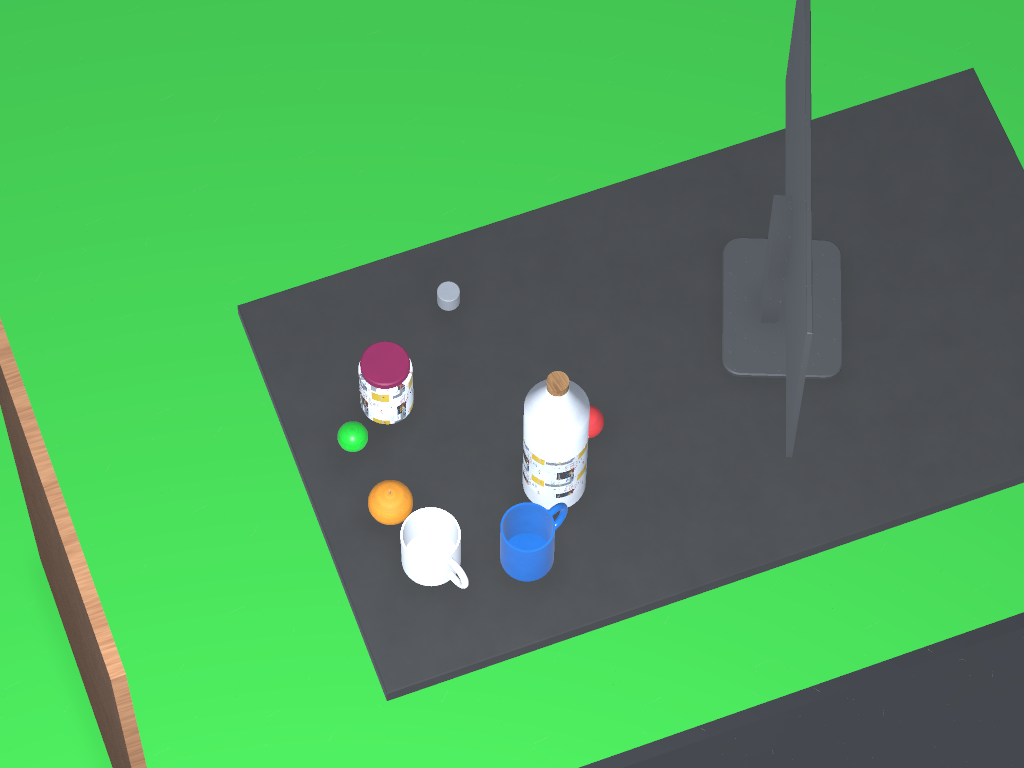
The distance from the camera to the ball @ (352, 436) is 527 cm.
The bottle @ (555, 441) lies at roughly 507 cm from the camera.
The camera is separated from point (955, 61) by 632 cm.
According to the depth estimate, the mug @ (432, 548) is 523 cm from the camera.
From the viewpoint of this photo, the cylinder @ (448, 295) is 538 cm away.
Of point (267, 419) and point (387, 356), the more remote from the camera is point (267, 419).
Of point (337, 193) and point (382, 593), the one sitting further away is point (337, 193).
